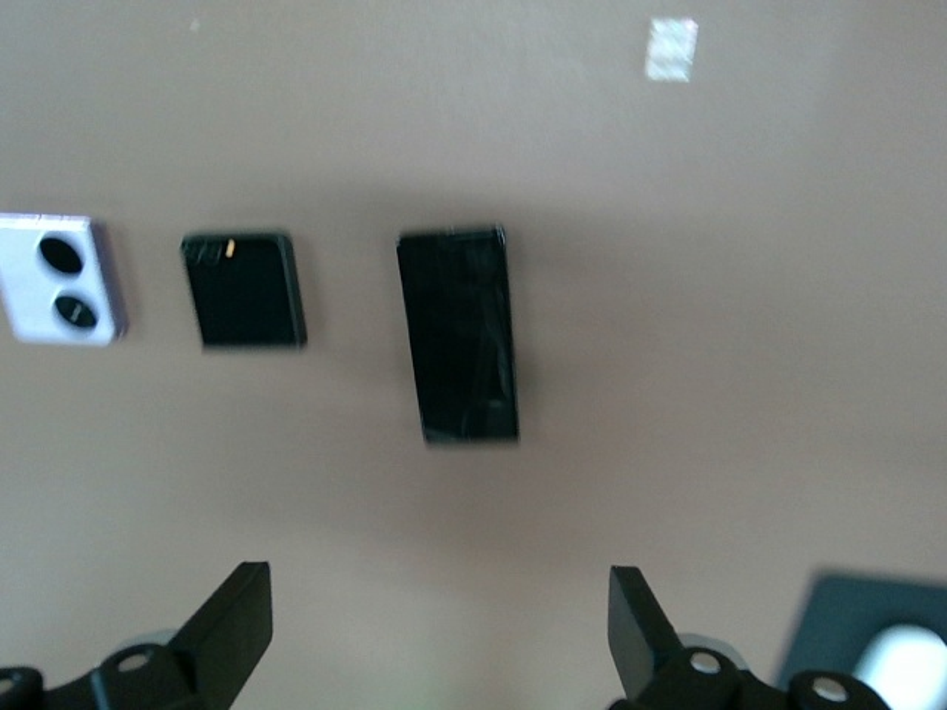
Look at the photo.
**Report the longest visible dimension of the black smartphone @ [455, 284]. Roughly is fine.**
It's 6 inches long.

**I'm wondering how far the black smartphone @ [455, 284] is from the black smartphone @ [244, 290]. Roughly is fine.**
roughly 6 inches

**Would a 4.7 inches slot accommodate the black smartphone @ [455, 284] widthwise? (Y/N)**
Y

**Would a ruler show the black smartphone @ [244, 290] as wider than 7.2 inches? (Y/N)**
N

